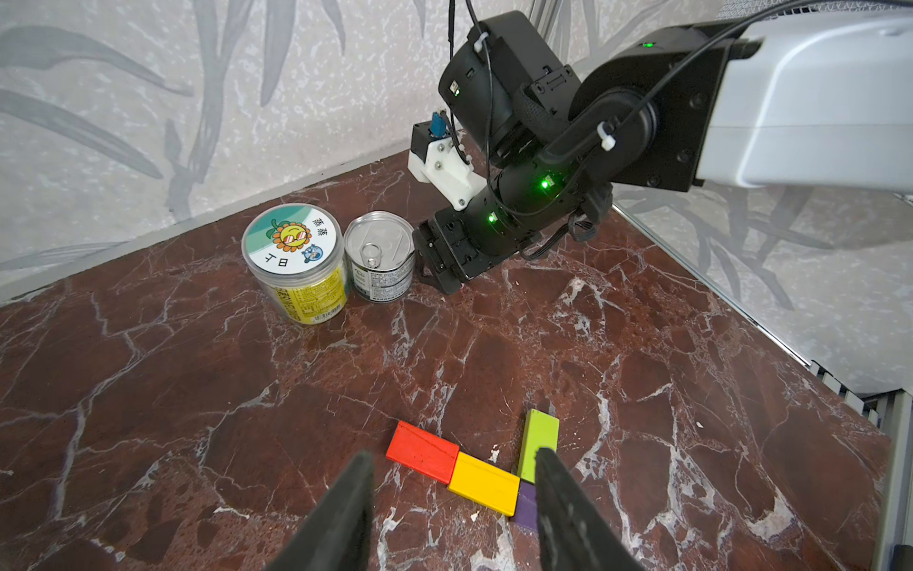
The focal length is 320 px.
Sideways and up-down adjustment to point the claw at the purple block at pixel (524, 516)? Roughly is fine.
6 centimeters right, then 20 centimeters down
Between the yellow block at pixel (480, 482) and the silver can at pixel (378, 232), which sits closer to the tool tip?
The yellow block
In this image, is the red block at pixel (420, 450) less than 9 centimeters from the tips of the fingers?
No
With 8 centimeters more along my pointing direction, would I still be short of the lime green block at pixel (540, 433)?
Yes
Forward distance along the approach axis, fingertips to the purple block at pixel (524, 516)? Roughly is fine.
10 centimeters
The lime green block at pixel (540, 433) sits on which side of the fingers, left or right?
Right
